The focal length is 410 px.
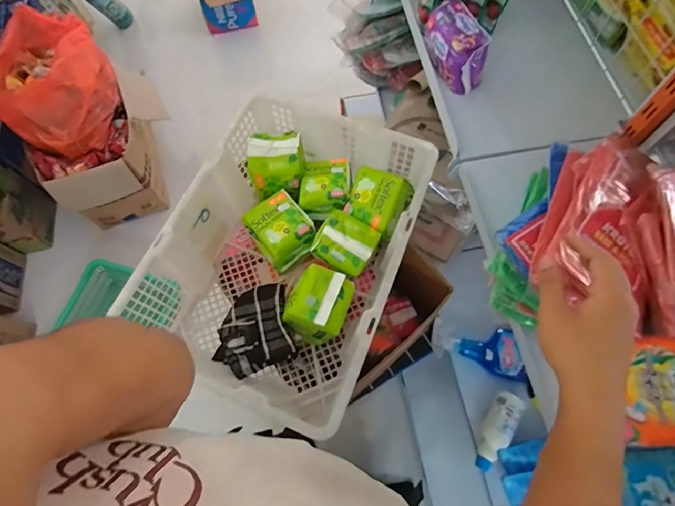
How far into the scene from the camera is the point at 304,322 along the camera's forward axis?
61.3 centimetres

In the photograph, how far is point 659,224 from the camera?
1.404ft

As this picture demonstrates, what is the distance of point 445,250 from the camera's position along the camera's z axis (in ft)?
2.788

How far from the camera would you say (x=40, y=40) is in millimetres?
1289

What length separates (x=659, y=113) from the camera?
570 millimetres

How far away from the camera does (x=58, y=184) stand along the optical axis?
1298 mm

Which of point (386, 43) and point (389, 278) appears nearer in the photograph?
point (389, 278)

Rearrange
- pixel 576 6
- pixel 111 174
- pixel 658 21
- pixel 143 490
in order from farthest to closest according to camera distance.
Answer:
1. pixel 111 174
2. pixel 576 6
3. pixel 658 21
4. pixel 143 490

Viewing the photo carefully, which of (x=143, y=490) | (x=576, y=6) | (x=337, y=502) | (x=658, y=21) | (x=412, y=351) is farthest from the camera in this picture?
(x=412, y=351)

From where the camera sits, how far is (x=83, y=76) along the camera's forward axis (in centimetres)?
125.0

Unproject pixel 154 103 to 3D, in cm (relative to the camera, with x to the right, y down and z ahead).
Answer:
(-67.6, -55.4, 150.5)

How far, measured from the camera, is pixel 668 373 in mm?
407

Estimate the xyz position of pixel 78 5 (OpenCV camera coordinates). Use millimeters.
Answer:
(-1209, -1157, 1893)

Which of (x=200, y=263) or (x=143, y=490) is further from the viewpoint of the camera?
(x=200, y=263)

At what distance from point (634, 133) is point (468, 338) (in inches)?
18.86

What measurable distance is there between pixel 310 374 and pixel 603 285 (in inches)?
19.00

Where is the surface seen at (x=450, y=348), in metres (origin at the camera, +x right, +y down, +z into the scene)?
(0.238, 0.201, 0.856)

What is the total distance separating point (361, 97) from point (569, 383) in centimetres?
152.3

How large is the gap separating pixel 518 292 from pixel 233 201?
1.736 feet

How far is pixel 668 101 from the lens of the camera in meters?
0.549

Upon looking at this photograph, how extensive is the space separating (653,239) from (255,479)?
452mm

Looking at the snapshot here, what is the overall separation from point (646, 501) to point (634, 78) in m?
0.602

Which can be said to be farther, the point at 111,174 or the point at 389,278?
the point at 111,174
